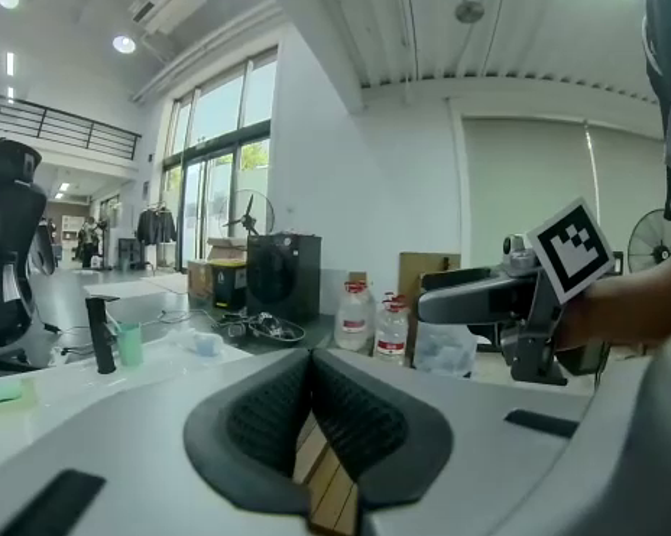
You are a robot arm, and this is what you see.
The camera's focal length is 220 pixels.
Estimate the distance between the camera and the spot at (308, 135). (Unit: m)
Answer: Maybe 2.60m.
From this vantage point, how far off is the spot at (373, 243)? (Unit: m)
Answer: That's 2.52m.
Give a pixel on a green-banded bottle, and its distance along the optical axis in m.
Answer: The camera can't see the green-banded bottle from here.
Depth estimate for the bottle at pixel (204, 341), please. (Unit: m)
Answer: Somewhere near 0.52m.
